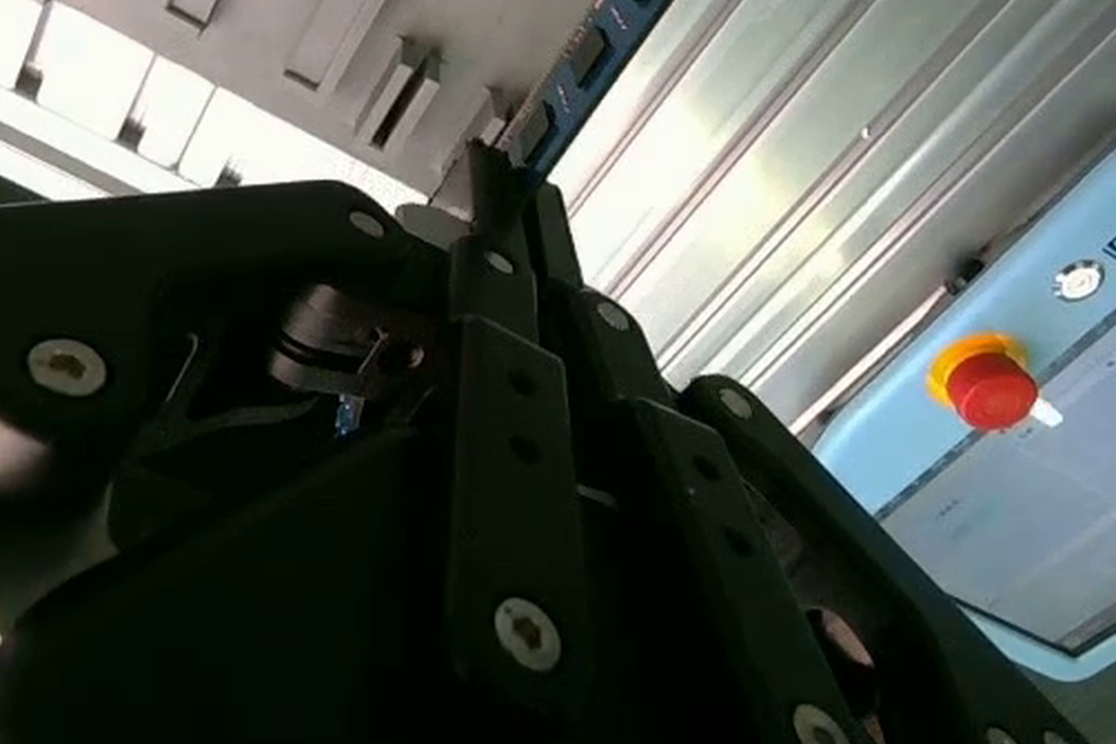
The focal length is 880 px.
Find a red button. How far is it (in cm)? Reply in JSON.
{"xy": [990, 389], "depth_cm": 32.5}
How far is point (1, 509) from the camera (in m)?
0.072
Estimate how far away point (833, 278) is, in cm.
36.0
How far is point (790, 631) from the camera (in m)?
0.079
